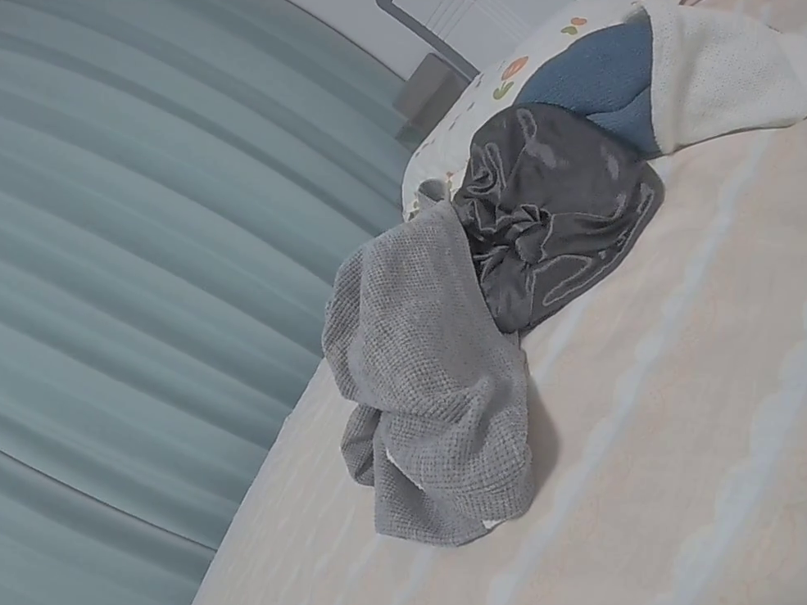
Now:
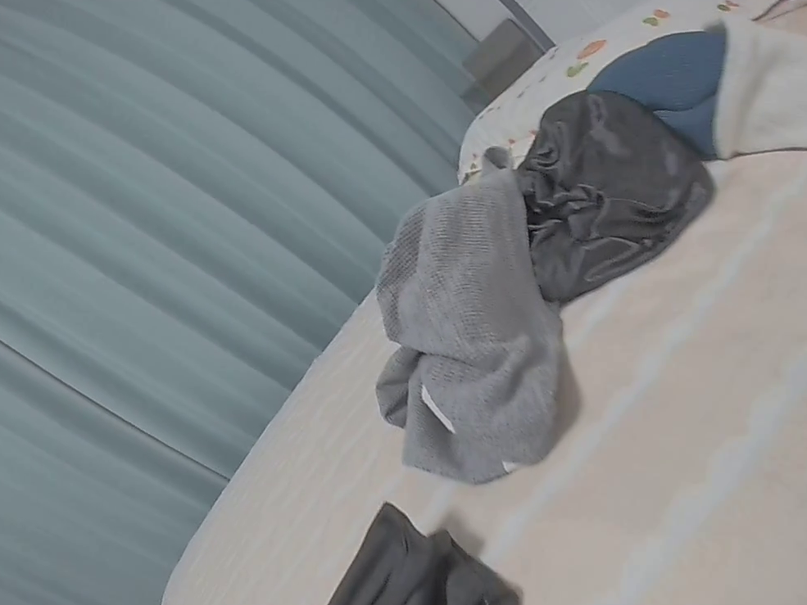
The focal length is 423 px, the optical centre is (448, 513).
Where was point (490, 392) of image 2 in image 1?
[455, 447]
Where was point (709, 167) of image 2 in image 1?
[653, 165]
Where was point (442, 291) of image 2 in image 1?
[389, 342]
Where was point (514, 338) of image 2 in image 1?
[474, 382]
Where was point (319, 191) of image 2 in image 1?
[269, 251]
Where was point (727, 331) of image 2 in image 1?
[707, 339]
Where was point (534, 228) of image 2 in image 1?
[480, 259]
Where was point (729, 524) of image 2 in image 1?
[747, 566]
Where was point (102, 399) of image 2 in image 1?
[79, 484]
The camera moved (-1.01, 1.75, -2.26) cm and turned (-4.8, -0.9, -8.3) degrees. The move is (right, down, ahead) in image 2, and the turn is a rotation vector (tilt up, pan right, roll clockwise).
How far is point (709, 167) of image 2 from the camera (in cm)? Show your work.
Same point in image 1: (653, 165)
Lens distortion: too large to triangulate
Estimated depth ≈ 23.9 cm
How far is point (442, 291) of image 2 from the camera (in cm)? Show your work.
Same point in image 1: (389, 342)
Lens distortion: too large to triangulate
Estimated depth ≈ 23.8 cm
